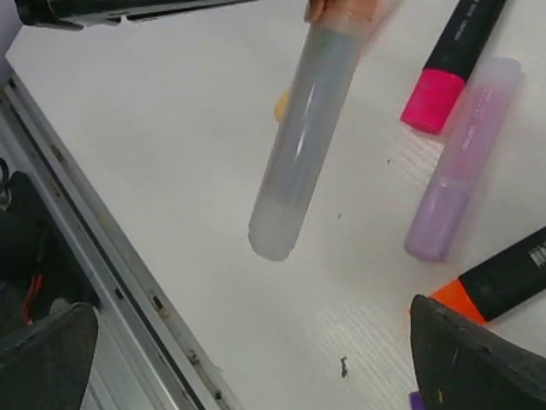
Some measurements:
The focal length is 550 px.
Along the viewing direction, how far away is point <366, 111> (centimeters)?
35.3 centimeters

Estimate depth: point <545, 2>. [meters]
0.305 meters

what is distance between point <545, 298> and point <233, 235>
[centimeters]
20.5 centimeters

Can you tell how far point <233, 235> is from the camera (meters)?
0.388 meters

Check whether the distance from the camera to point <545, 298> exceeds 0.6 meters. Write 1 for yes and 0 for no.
0

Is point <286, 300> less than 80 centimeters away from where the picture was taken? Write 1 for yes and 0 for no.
1

